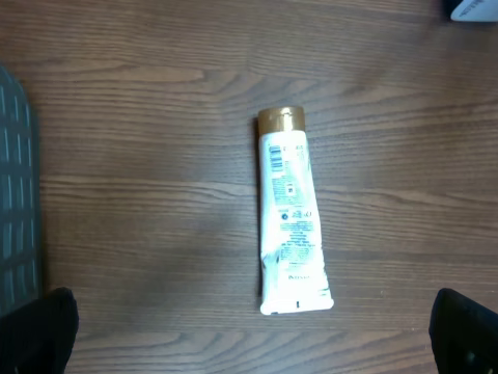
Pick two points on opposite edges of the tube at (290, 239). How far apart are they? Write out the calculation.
Physical span ≈ 20.8 cm
Opposite edges: (280, 108), (297, 312)
Span in pixels = √((297 - 280)² + (312 - 108)²) = 205 px
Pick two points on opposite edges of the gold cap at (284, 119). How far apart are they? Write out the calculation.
Physical span ≈ 4.6 cm
Opposite edges: (258, 122), (304, 117)
Span in pixels = √((304 - 258)² + (122 - 117)²) = 46 px
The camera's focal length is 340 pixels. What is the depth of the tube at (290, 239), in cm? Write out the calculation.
Depth = focal length · physical span / span in pixels = 340 · 20.8 / 205 = 34.5 cm
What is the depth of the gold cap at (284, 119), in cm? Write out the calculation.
Depth = focal length · physical span / span in pixels = 340 · 4.6 / 46 = 34.0 cm
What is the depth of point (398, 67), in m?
0.395
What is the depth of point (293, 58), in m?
0.380
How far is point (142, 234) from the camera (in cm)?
35.4
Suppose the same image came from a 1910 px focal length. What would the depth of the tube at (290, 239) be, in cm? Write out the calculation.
Depth = focal length · physical span / span in pixels = 1910 · 20.8 / 205 = 193.8 cm
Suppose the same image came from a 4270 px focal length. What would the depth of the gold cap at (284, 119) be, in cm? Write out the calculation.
Depth = focal length · physical span / span in pixels = 4270 · 4.6 / 46 = 427.0 cm
